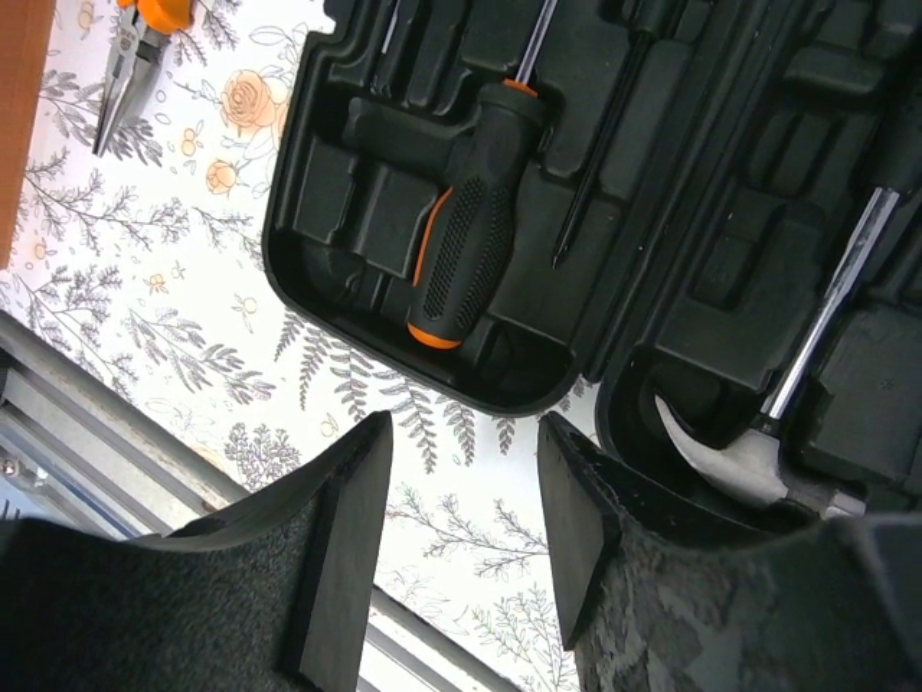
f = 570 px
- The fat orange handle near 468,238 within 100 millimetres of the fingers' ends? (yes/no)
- Yes.
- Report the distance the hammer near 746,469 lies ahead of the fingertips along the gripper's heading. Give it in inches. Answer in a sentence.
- The hammer near 746,469 lies ahead of the gripper tips, along the gripper axis, by 0.3 inches.
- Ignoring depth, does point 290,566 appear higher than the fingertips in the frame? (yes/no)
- No.
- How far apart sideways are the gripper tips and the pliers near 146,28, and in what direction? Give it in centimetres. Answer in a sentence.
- The arm's lateral step to align the jaws with the pliers near 146,28 is 15.4 centimetres to the left.
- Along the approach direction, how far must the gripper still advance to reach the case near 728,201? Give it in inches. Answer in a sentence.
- The forward offset of the case near 728,201 from the gripper's fingertips along the gripper's axis is 2.7 inches.
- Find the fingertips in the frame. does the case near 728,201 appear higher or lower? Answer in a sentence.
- The case near 728,201 is higher in the frame.
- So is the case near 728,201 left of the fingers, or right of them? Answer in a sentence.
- From the hand's current position, the case near 728,201 is to the right.
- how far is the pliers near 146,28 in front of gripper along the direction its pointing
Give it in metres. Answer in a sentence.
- Projected onto the approach axis, the distance from the fingertips to the pliers near 146,28 comes to 0.210 metres.
